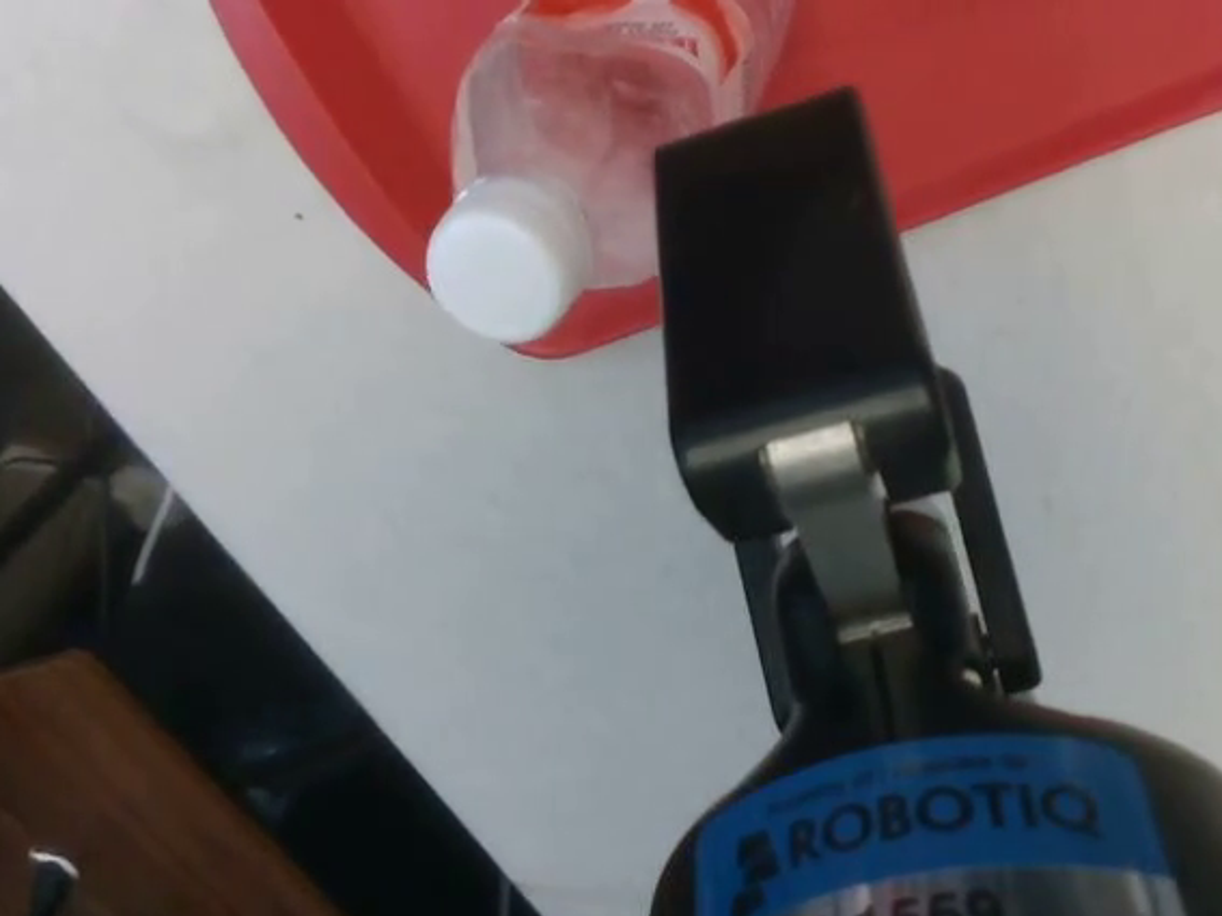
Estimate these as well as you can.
Operator: Is the left half of the image free of the part of the tray @ x=988, y=95?
Robot: yes
Operator: Would a line sliding down from the top of the photo reach the white cap @ x=509, y=257 before the bottle @ x=576, y=87?
Robot: no
